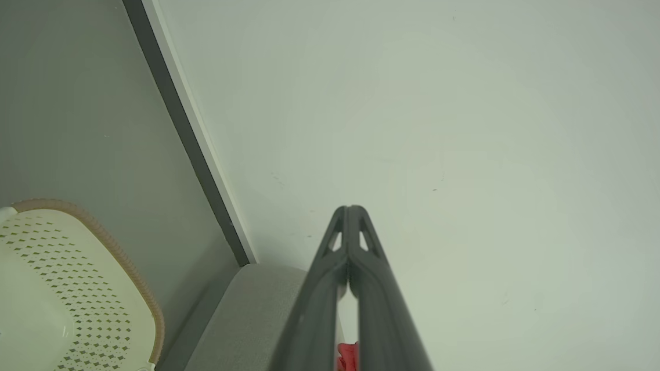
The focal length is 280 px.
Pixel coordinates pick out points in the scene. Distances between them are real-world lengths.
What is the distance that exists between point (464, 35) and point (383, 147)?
224 mm

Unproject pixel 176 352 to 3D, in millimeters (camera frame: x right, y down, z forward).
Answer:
(-333, 360, 590)

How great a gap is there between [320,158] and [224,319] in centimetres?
41.2

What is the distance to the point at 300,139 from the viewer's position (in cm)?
62.3

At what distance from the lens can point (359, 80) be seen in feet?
1.697

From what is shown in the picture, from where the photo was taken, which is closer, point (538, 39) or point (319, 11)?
point (538, 39)

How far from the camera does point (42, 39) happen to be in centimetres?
43.4

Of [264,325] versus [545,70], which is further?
[264,325]

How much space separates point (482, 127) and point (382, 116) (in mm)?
178

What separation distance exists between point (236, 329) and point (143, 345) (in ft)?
0.712

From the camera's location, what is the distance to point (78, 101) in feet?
1.591

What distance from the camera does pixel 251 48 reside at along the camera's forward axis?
1.814 ft

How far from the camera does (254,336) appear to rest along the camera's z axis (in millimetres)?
564

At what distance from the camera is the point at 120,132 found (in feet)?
1.793

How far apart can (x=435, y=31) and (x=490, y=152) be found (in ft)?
0.758

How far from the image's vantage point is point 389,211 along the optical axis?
23.97 inches

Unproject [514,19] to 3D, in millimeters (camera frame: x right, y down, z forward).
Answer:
(273, -248, 406)

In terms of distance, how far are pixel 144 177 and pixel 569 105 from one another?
78.3 centimetres

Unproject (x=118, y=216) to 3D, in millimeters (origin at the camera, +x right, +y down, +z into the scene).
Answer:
(-397, 59, 536)

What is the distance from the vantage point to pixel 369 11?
47.0 cm

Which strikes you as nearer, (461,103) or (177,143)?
(461,103)
